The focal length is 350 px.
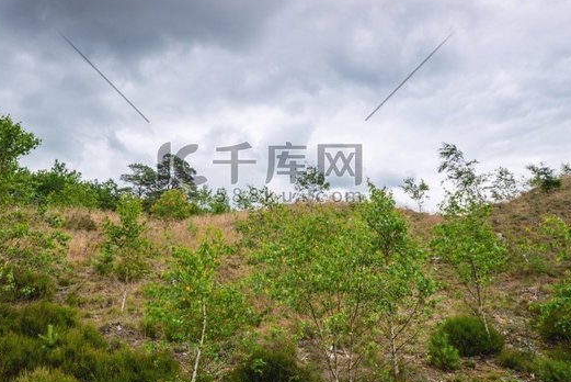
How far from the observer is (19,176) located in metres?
10.5

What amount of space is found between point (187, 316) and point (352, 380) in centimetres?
387

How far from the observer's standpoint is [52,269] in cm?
1058

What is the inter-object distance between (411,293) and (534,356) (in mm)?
6812

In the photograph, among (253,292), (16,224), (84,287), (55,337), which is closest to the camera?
(253,292)

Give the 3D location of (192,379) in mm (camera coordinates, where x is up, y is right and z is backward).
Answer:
(-4100, -2080, -7706)

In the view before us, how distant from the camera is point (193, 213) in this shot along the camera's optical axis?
112 ft

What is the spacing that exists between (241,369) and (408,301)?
4.35 meters

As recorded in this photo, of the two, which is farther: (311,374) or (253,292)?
(311,374)

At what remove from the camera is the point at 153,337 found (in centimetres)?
1071

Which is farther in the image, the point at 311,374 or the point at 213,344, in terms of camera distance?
the point at 311,374

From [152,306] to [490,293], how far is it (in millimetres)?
15856

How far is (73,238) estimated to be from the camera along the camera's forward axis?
17875 mm

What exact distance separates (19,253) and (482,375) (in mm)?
14181

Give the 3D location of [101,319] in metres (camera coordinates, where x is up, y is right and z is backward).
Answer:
(-4.22, -6.09, -11.18)

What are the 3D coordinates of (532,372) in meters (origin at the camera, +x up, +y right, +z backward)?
(-5.16, 6.97, -10.94)

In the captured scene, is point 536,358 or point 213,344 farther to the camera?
point 536,358

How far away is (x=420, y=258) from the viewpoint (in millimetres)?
7987

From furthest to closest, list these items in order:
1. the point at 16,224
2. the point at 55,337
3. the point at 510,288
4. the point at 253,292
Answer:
the point at 510,288, the point at 16,224, the point at 55,337, the point at 253,292

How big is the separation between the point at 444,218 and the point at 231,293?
389 inches

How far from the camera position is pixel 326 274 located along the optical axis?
745cm

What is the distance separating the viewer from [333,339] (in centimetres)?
770

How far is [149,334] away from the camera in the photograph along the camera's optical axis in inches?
425
